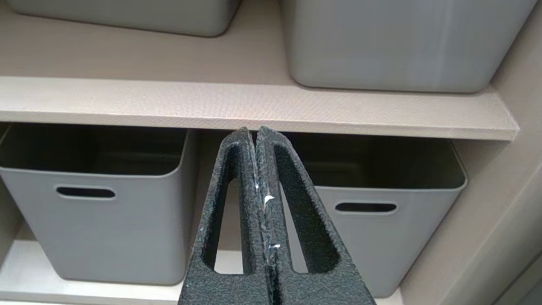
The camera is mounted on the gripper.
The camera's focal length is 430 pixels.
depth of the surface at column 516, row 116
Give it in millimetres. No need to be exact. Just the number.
509
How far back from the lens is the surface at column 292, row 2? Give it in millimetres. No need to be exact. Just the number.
489
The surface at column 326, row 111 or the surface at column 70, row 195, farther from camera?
surface at column 70, row 195
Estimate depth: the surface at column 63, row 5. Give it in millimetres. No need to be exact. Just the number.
563
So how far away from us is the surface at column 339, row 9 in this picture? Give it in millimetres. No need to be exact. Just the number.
439
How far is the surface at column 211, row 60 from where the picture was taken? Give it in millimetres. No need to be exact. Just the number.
544
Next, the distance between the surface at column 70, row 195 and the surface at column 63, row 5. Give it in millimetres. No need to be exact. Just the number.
264
